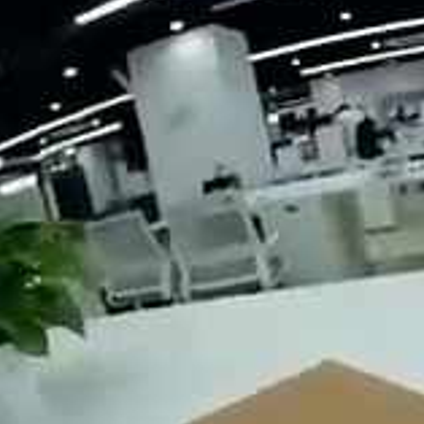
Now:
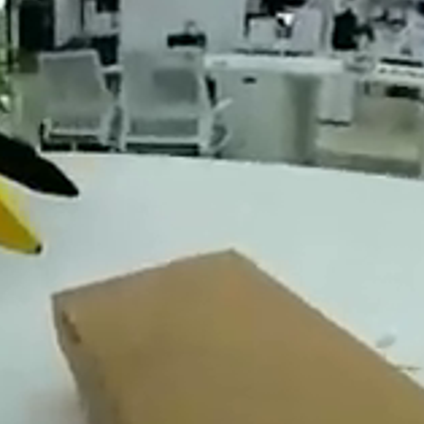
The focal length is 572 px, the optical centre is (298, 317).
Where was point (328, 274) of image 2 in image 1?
[413, 365]
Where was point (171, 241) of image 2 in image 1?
[265, 369]
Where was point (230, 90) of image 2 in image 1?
[276, 222]
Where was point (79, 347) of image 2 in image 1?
out of view
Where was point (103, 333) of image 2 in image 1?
out of view
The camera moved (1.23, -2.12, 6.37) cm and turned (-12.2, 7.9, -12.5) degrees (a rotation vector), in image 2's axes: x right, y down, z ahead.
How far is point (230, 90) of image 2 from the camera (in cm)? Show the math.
In image 1: (276, 222)
Lens distortion: too large to triangulate
Depth by eye ≈ 297.0 cm
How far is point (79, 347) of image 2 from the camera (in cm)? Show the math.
In image 1: out of view, so can't triangulate
Depth by eye ≈ 33.5 cm
